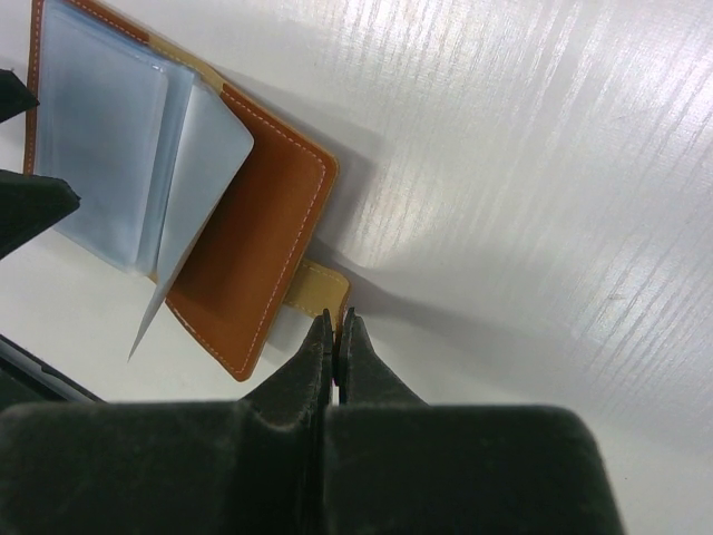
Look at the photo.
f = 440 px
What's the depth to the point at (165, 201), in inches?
About 7.0 in.
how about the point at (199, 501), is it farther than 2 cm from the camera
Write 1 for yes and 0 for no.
1
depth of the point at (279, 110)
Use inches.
About 6.3 in.
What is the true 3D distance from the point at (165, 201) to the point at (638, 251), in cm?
About 17.2 cm.
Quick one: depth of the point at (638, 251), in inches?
About 5.2 in.
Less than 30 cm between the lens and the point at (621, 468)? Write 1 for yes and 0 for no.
1
